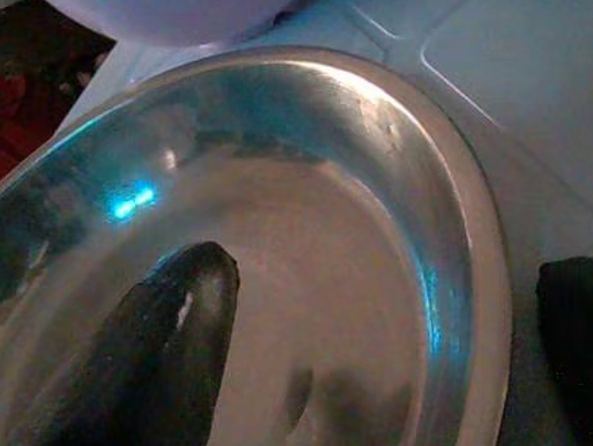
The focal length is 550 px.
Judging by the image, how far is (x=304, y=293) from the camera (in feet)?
0.437

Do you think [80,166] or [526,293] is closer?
[526,293]

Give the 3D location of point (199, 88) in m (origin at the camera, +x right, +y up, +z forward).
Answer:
(-0.029, 0.040, 0.166)

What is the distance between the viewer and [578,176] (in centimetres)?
11.0

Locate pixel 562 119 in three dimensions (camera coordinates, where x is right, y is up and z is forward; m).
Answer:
(0.060, 0.023, 0.120)

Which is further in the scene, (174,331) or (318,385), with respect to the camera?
(318,385)

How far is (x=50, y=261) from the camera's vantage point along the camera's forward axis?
188 millimetres

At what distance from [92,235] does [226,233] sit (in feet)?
0.176

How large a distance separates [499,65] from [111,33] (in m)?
0.135

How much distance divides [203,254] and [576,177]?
7.7 centimetres

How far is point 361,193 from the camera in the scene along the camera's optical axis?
0.448ft

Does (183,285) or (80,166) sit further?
(80,166)

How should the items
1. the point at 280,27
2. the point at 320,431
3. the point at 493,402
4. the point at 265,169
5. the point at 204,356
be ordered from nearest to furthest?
the point at 493,402 < the point at 204,356 < the point at 320,431 < the point at 265,169 < the point at 280,27

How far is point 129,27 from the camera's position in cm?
19.0

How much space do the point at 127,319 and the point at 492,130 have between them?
0.308 feet

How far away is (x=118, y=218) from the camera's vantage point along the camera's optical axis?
0.188 meters

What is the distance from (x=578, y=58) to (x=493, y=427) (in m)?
0.100

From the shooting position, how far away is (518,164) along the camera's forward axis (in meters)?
0.118

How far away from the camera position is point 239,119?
0.165 m

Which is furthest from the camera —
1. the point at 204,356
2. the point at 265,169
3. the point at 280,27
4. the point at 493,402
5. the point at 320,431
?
the point at 280,27

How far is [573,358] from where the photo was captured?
81 mm

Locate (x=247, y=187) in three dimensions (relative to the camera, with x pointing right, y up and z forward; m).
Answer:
(-0.015, 0.011, 0.167)
